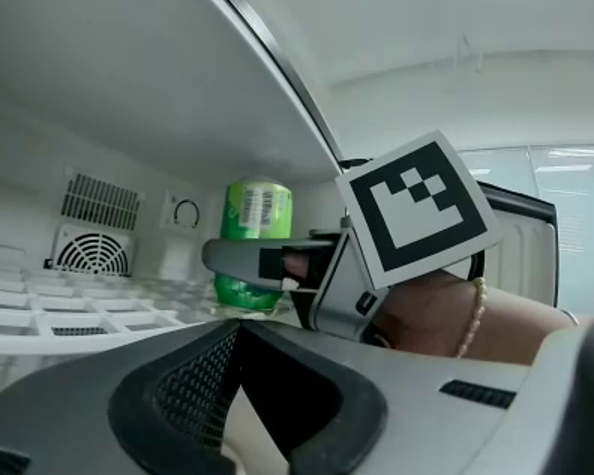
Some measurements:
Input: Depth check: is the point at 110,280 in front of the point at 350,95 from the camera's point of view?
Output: Yep.
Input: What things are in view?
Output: A green can, grippers, a black and white marker, an arm with a beaded bracelet, a white rack and wall vents.
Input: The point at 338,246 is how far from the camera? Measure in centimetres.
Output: 12.0 cm.
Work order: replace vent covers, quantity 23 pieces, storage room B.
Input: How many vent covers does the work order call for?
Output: 23 pieces
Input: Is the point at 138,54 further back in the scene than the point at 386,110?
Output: Nope.
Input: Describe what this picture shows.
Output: A person's arm with a beaded bracelet is next to a gripper device bearing a black and white square marker, which is around a green can on a white rack inside a white compartment with vents.
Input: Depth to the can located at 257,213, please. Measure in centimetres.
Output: 17.9 cm.
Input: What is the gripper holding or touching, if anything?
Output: A green can
